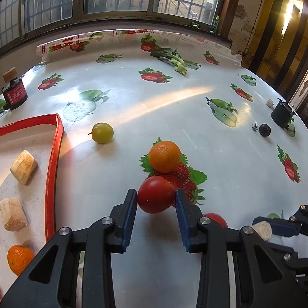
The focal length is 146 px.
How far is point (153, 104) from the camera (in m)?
0.240
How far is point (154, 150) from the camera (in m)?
0.157
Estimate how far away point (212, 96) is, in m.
0.295
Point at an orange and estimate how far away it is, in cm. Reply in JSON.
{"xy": [164, 156], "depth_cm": 15.0}
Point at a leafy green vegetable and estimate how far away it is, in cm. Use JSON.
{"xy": [172, 58], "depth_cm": 36.7}
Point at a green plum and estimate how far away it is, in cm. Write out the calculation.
Pixel: (102, 132)
Edges: (97, 143), (107, 123)
Span in pixels = √((107 - 97)² + (143 - 123)²) = 22 px
Actual span ≈ 2.7 cm
Distance from the camera = focal length × actual span / span in pixels = 146 × 2.7 / 22 = 17.9 cm
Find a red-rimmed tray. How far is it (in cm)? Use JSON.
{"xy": [54, 152], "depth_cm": 13.1}
